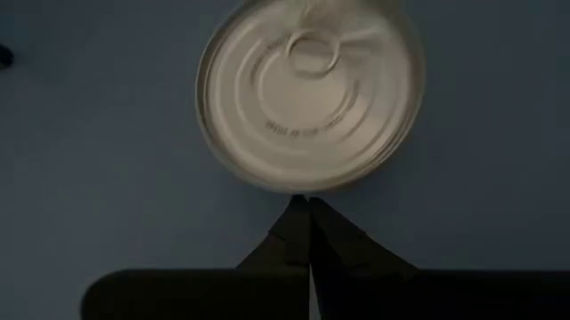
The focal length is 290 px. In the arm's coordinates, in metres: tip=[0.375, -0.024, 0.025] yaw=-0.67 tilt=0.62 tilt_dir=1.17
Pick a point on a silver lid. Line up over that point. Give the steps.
Silver lid: at (309, 88)
Going straight down, the gripper lands at: (319, 216)
Gap right in the picture ~ -0.001 m
Gap up in the picture ~ 0.051 m
Picture right, in the arm's axes = (cos(yaw), sin(yaw)) = (cos(-0.67), sin(-0.67)) = (0.784, -0.621)
Picture up, in the arm's axes = (-sin(yaw), cos(yaw)) = (0.621, 0.784)
Move = gap right * picture right + gap up * picture up = -0.001 * (0.784, -0.621) + 0.051 * (0.621, 0.784) = (0.031, 0.041) m
Target = tip + move = (0.375, -0.024) + (0.031, 0.041) = (0.406, 0.017) m
Distance to move = sqrt(0.031**2 + 0.041**2) = 0.051 m
Lined up already (within 0.02 m)? 0.051 >= 0.02, so no
